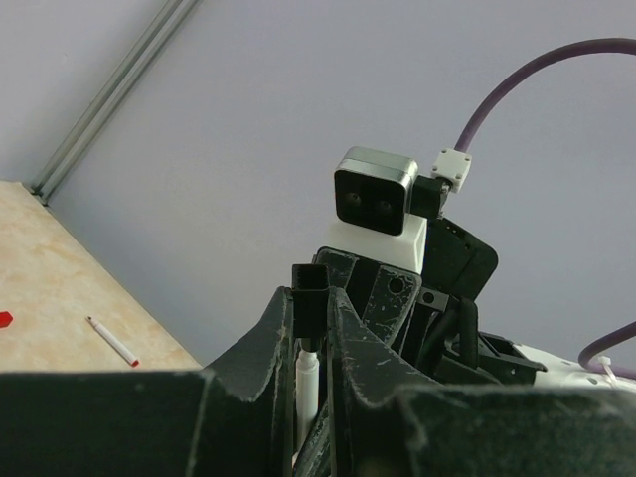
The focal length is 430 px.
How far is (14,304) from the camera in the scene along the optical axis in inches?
18.60

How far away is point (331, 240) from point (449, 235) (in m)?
0.095

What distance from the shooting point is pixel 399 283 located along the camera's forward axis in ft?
0.741

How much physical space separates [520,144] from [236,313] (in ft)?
1.683

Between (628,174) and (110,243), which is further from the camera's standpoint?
(110,243)

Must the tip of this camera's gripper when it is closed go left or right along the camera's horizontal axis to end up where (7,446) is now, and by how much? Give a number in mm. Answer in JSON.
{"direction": "left", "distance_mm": 20}

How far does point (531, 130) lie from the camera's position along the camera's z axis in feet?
2.055

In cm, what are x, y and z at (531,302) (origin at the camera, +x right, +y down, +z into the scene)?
(31.4, 9.5, 63.5)

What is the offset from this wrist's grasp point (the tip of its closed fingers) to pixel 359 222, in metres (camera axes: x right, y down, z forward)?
(0.026, -0.029, 0.099)

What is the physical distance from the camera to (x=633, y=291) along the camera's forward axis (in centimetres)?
60.6

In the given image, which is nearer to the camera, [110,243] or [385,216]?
[385,216]

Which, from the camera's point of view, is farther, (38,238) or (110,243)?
(110,243)

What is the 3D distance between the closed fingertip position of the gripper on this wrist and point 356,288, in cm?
8.6

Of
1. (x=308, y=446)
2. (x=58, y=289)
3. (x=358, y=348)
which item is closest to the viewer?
(x=358, y=348)

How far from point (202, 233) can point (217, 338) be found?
17.9 cm

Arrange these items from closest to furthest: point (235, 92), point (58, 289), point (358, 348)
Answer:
point (358, 348), point (58, 289), point (235, 92)

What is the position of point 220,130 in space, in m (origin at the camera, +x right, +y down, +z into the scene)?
(-0.163, -0.179, 0.713)

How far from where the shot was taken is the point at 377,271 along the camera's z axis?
9.12 inches

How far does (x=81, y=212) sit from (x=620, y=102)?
87.3 centimetres

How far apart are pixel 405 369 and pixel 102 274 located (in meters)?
0.664

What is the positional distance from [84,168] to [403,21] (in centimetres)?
59.5

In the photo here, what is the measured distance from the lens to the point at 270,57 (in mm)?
695

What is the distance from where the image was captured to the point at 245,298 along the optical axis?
712 millimetres

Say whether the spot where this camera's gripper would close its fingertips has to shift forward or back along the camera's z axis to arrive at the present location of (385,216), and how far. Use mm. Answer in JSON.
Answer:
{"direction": "forward", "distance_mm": 91}

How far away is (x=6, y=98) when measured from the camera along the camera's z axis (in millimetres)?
592

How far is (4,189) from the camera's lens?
63.9cm

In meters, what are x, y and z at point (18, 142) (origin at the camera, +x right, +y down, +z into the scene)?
(-0.470, -0.150, 0.659)
